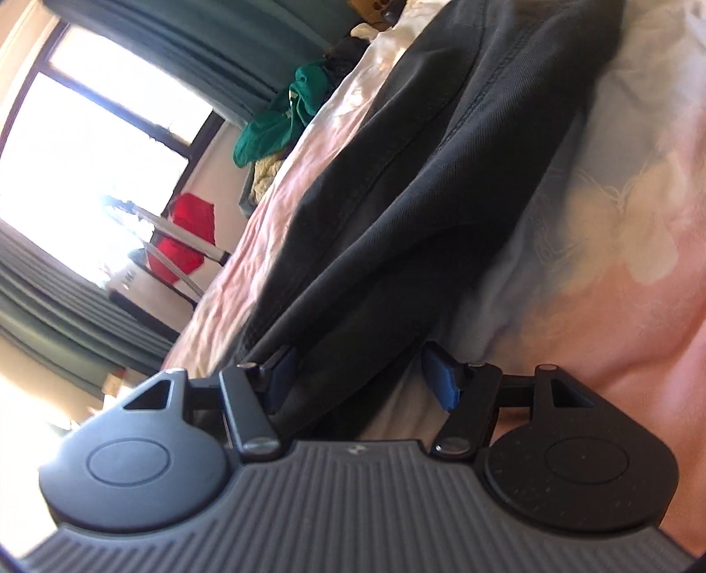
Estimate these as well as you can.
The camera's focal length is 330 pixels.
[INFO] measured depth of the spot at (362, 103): 432 millimetres
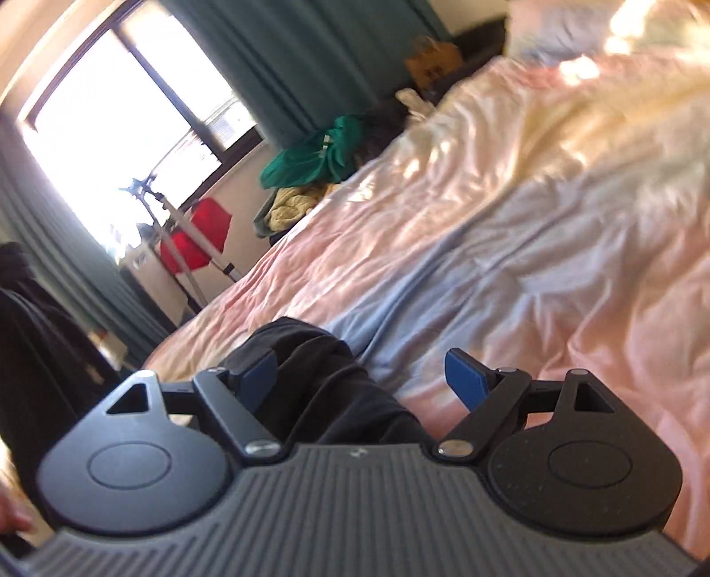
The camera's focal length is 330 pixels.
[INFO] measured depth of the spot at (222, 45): 1256 millimetres
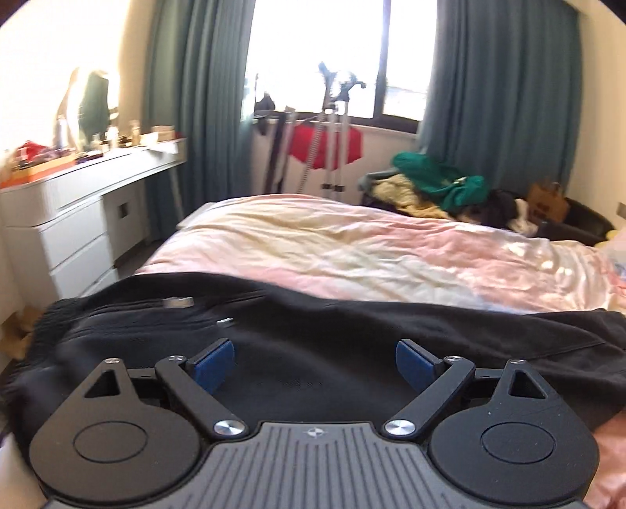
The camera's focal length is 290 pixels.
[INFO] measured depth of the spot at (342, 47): 1509 millimetres
